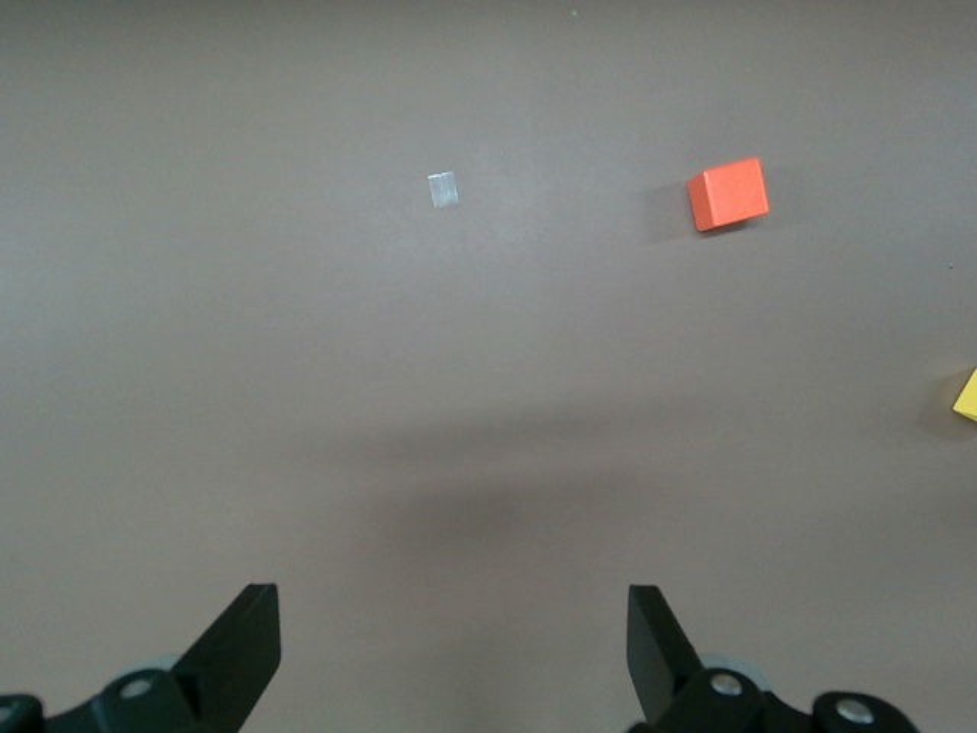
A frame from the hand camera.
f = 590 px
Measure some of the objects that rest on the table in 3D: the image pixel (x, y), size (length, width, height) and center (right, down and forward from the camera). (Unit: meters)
- orange block: [736, 191], [0.055, 0.050, 0.042], [0.214, -0.154, 0.533] m

